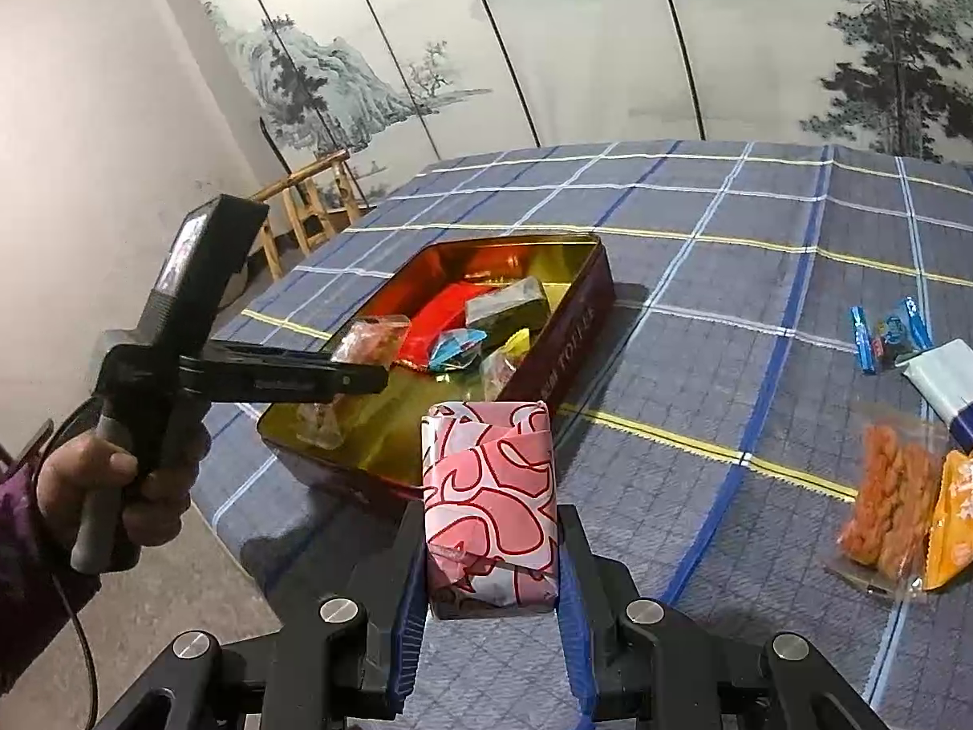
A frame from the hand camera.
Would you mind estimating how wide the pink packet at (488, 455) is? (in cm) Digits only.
2.9
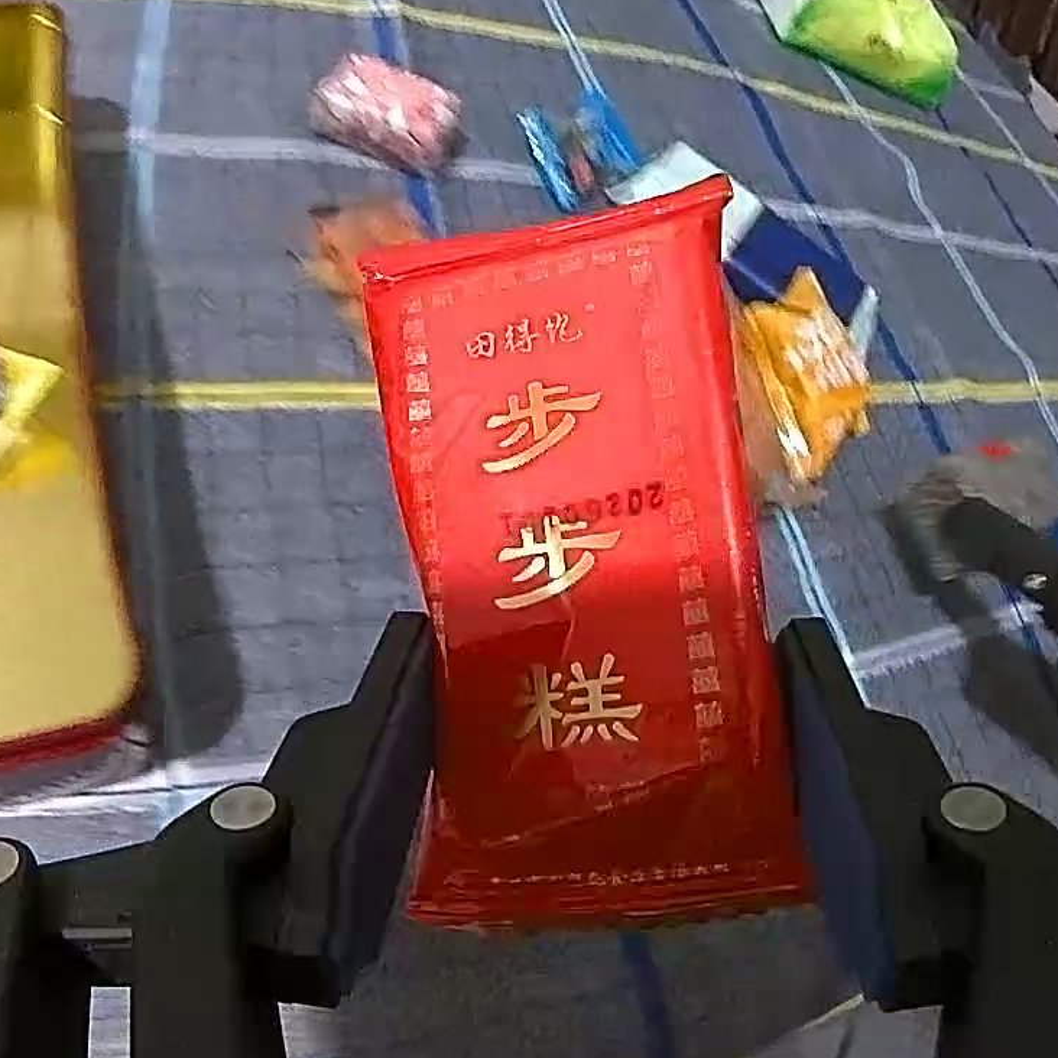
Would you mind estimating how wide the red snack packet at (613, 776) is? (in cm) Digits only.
4.2
